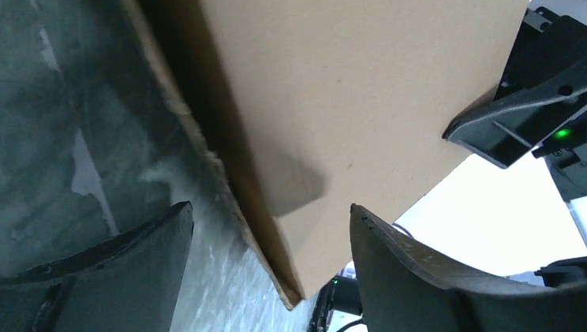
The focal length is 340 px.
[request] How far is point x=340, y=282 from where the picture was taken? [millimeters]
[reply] 627
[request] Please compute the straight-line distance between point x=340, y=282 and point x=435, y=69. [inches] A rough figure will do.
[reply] 21
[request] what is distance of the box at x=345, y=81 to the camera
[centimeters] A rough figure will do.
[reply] 13
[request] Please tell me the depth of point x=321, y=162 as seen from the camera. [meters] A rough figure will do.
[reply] 0.14
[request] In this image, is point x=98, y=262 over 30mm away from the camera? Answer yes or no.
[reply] Yes.
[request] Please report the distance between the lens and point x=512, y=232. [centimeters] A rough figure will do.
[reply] 77
